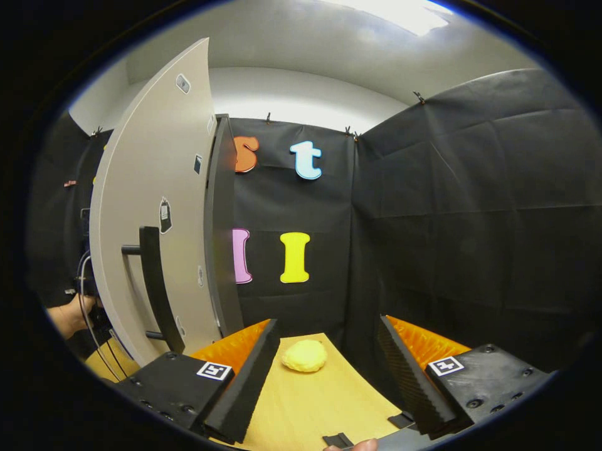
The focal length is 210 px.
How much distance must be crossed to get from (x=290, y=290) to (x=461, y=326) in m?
0.77

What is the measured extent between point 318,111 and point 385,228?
97.5 centimetres

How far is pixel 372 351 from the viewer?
30.89 inches

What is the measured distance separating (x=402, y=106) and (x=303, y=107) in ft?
3.63

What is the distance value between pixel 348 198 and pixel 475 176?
2.272 ft

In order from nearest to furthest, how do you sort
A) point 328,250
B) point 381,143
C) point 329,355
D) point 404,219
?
point 329,355 → point 404,219 → point 381,143 → point 328,250

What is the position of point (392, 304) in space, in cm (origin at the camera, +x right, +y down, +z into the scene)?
(37.3, 37.3, 71.3)

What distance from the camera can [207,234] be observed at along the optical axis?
38.1cm

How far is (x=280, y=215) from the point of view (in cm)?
94.4

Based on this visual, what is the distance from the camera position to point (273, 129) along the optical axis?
949 mm

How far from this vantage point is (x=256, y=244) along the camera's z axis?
0.91 m

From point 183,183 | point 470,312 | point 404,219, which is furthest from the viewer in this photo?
point 404,219

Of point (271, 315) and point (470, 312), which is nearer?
point (470, 312)

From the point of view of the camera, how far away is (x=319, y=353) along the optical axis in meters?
0.52

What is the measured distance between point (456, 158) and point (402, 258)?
465 millimetres

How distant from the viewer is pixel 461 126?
417mm

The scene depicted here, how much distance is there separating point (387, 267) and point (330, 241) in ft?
1.12

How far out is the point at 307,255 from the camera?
97.6cm

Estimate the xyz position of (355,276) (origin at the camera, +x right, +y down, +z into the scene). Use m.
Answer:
(0.279, 0.303, 0.990)

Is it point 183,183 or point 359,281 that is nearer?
point 183,183

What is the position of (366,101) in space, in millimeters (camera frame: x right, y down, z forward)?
(500, -1179, 1306)

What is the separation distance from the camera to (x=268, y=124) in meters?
0.94

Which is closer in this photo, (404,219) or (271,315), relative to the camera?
(404,219)
